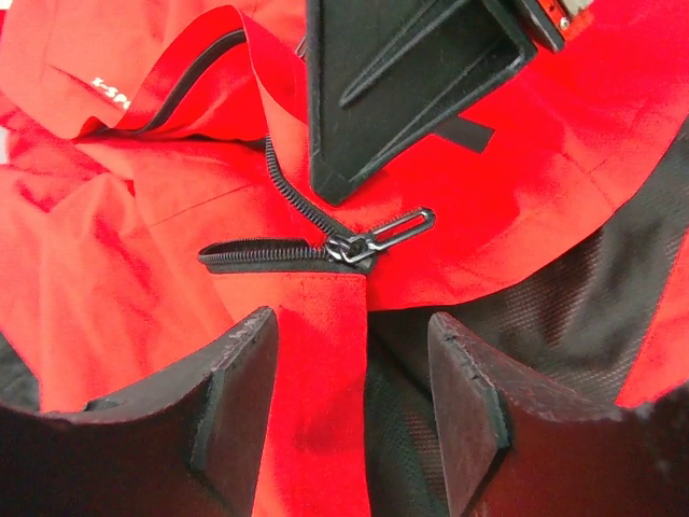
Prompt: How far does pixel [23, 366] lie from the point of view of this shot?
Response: 35.3 centimetres

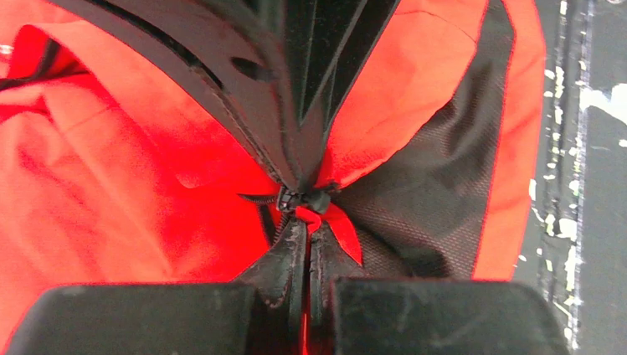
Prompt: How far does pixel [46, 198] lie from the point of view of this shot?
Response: 26.5 centimetres

